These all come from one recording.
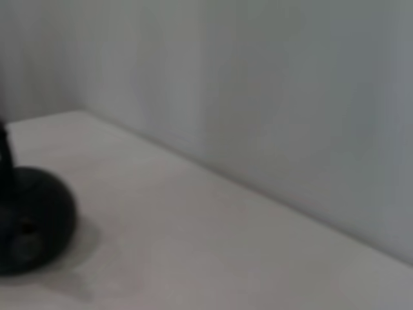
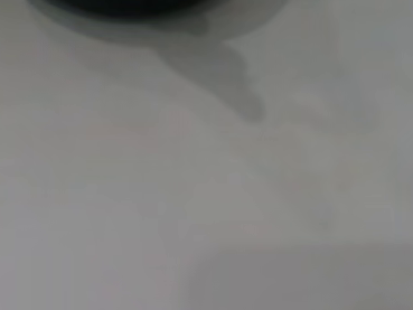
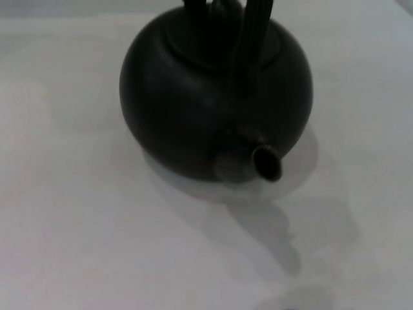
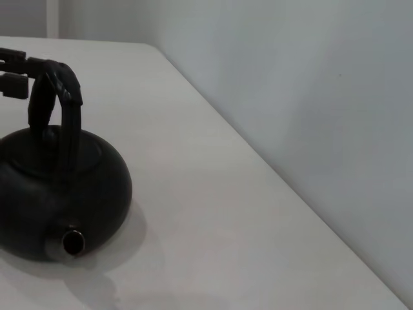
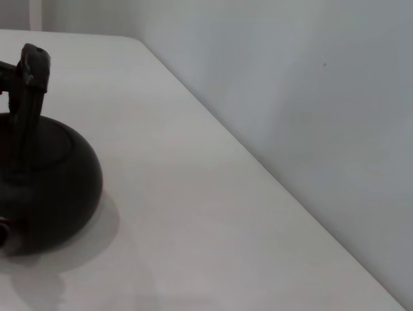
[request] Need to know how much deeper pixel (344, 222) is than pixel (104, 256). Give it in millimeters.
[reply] Relative to pixel (104, 256), pixel (344, 222) is further back by 93 millimeters.
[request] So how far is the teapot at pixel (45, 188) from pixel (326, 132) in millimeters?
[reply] A string stretched from the teapot at pixel (45, 188) to pixel (326, 132) would measure 298 millimeters.
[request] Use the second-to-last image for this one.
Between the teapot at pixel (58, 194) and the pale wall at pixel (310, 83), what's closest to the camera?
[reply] Of the two, the teapot at pixel (58, 194) and the pale wall at pixel (310, 83), the one nearest the camera is the teapot.
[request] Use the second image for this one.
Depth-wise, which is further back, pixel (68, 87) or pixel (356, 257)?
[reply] Given pixel (68, 87) and pixel (356, 257), the farther one from the lens is pixel (68, 87).
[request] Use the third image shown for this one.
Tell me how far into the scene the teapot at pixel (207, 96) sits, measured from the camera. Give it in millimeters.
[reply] Measured from the camera, the teapot at pixel (207, 96) is 216 millimeters away.
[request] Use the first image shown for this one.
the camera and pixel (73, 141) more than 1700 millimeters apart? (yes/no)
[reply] No
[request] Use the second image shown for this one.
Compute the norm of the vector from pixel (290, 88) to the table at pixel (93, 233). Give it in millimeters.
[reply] The distance of pixel (290, 88) from the table at pixel (93, 233) is about 110 millimeters.
